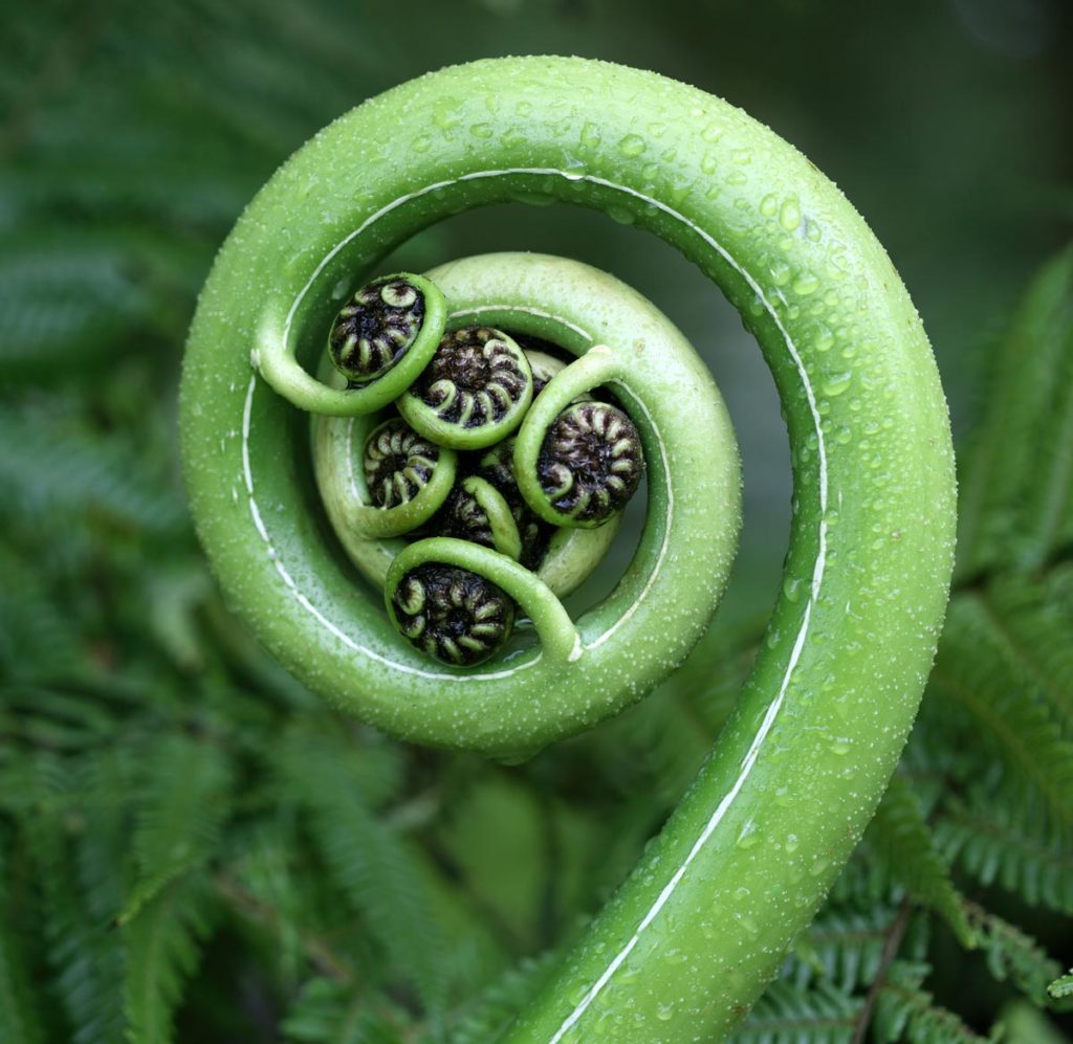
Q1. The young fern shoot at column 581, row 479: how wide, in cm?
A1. ~5.5 centimeters.

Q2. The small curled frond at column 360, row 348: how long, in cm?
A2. ~1.4 centimeters.

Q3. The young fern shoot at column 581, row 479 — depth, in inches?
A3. ~5.5 inches.

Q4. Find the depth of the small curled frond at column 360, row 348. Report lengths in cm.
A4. ~13.9 centimeters.

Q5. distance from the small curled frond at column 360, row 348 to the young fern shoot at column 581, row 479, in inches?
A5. ~0.7 inches.

